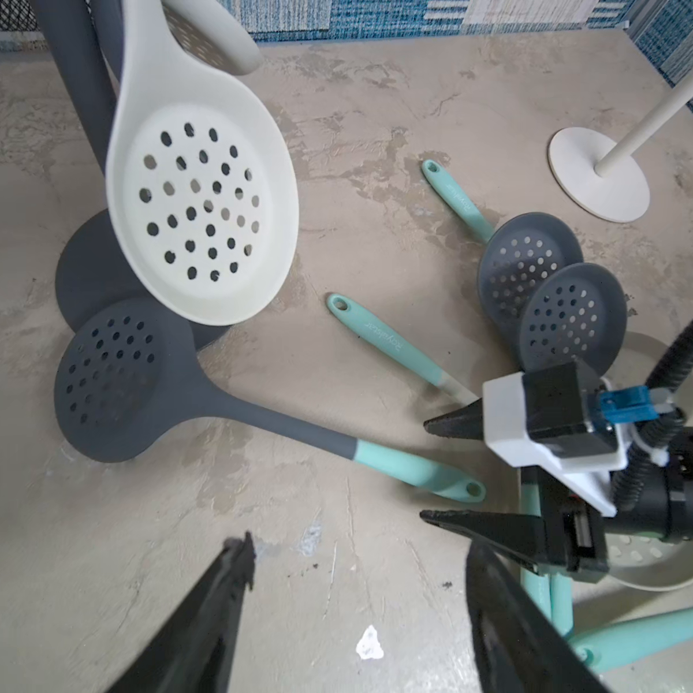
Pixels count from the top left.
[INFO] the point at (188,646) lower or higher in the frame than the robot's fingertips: Lower.
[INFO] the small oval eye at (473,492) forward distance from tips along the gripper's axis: 14.8 centimeters.
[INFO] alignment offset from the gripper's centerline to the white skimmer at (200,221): 7.2 centimeters left, 5.2 centimeters up.
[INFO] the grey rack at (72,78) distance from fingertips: 20.8 centimeters.
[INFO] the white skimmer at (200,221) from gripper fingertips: 14.7 centimeters.
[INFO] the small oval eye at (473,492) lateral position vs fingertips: 8.6 centimeters right.
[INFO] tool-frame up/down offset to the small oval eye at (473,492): 14.1 centimeters down.
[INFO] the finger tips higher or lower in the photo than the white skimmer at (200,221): Lower.
